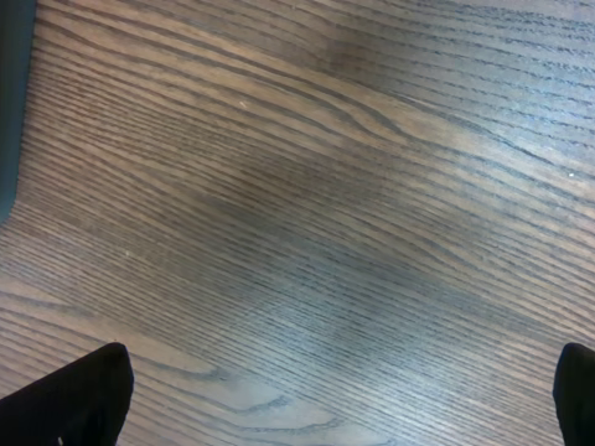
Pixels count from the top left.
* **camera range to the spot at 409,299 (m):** 0.187
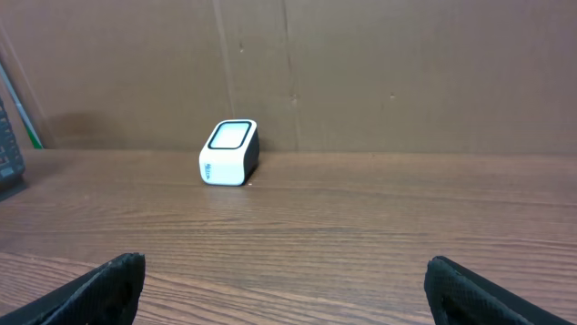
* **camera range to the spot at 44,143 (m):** 0.880
